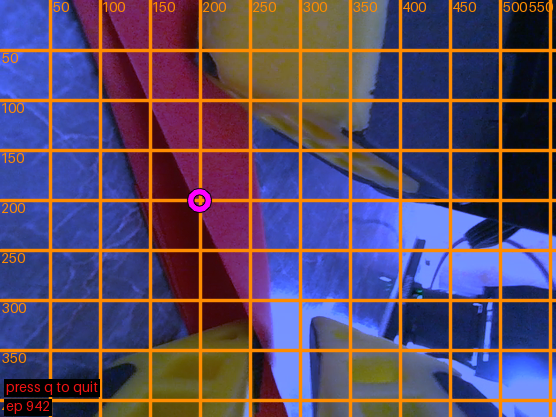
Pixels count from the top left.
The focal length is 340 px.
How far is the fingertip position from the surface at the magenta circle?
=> Distance is 4.5 cm.
